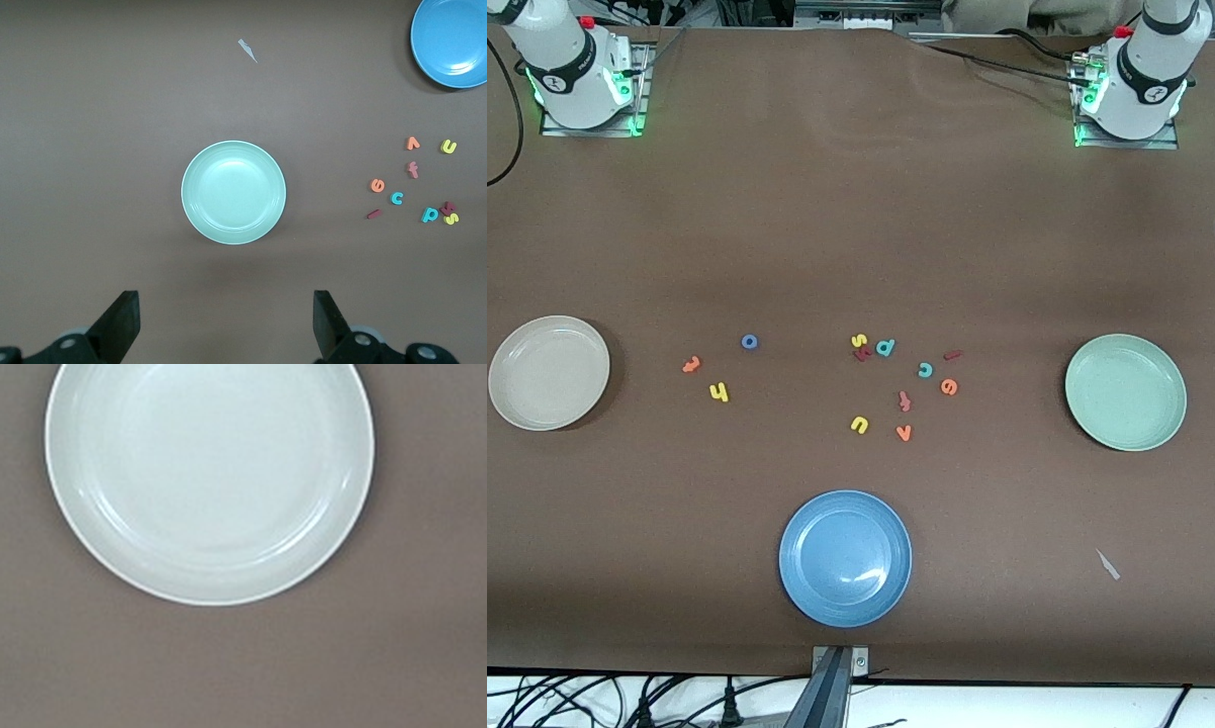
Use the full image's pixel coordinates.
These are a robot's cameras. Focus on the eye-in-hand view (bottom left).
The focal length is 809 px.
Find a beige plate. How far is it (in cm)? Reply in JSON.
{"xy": [209, 444], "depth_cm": 50.5}
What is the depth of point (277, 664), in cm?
56.2
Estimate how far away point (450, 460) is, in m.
0.516
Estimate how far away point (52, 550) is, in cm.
53.3
